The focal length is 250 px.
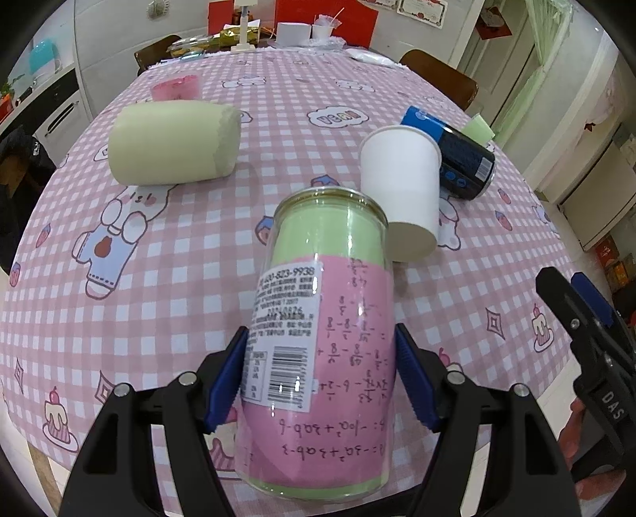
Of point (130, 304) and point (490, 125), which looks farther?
point (490, 125)

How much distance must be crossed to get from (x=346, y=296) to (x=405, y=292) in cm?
9.5

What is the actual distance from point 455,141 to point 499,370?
0.214 metres

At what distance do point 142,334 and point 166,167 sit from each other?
12.3cm

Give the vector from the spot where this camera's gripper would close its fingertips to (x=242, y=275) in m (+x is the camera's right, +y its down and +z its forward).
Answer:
(-0.052, -0.028, 0.027)

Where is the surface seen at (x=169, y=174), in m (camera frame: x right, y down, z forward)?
(-0.119, -0.072, 0.158)

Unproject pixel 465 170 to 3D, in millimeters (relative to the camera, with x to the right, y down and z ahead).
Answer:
(144, -95, 201)

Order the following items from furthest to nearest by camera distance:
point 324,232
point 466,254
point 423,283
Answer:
point 466,254 → point 423,283 → point 324,232

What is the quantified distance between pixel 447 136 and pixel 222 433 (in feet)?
0.985

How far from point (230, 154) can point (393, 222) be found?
13.4cm

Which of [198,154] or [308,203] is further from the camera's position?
[198,154]

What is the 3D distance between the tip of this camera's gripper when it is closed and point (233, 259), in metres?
0.078

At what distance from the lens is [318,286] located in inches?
3.66

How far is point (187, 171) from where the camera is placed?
0.160 meters

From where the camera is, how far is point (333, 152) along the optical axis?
0.790 feet

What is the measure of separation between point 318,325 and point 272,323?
0.061 feet

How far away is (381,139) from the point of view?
163 millimetres

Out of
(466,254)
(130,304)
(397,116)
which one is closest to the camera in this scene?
(130,304)

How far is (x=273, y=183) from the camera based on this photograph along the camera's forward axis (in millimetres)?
204

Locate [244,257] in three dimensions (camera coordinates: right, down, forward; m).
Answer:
(-0.053, -0.006, 0.164)

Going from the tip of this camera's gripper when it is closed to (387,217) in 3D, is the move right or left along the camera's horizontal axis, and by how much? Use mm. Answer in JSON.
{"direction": "right", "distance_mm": 40}

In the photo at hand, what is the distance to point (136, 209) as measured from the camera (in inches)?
6.68

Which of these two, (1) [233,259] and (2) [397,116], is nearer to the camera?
(1) [233,259]

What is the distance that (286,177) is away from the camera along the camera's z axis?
0.688 feet

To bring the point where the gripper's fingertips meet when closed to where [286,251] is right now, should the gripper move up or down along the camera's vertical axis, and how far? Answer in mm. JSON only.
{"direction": "up", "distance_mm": 41}

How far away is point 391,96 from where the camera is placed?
0.374m

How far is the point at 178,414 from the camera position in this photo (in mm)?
54
